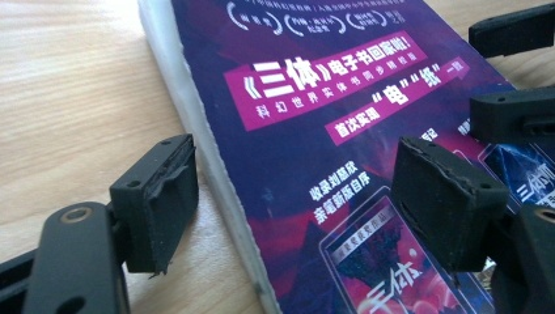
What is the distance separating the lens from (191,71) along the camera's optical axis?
3.86 inches

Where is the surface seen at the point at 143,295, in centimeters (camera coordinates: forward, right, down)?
(8.8, -4.2, 4.3)

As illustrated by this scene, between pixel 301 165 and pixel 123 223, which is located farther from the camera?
pixel 301 165

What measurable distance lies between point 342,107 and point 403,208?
1.97 inches

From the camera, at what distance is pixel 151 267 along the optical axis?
0.228 feet

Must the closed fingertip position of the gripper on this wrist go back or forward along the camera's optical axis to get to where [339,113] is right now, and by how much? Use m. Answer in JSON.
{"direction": "forward", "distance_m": 0.018}

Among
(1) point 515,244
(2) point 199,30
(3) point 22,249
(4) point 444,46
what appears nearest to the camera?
(1) point 515,244

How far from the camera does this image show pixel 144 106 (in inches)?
4.73

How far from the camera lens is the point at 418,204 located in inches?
3.46

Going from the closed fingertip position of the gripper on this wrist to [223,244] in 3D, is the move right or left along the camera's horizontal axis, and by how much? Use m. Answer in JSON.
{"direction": "left", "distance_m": 0.024}

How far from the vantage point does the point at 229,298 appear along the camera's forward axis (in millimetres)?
92

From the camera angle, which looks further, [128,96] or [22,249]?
[128,96]

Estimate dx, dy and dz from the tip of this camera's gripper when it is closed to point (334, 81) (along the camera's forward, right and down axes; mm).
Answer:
(27, 22, -31)

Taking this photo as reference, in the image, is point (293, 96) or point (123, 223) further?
point (293, 96)

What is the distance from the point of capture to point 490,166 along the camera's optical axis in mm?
132

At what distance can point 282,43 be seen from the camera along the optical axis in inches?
5.29

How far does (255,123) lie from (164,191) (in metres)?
0.04

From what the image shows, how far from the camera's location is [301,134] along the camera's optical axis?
11.2cm

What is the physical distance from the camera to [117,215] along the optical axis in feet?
0.22

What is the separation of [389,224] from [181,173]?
0.08 metres

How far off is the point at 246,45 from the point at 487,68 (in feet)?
0.49

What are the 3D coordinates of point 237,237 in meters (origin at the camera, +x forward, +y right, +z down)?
(0.096, -0.013, 0.027)

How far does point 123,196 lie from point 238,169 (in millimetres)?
35

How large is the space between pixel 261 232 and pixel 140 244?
0.03 metres

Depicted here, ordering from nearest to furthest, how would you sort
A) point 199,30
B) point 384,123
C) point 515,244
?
point 515,244, point 199,30, point 384,123

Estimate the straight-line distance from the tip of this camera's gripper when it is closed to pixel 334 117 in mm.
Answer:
29

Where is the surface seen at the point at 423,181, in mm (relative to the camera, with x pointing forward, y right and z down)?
(84, 43, 7)
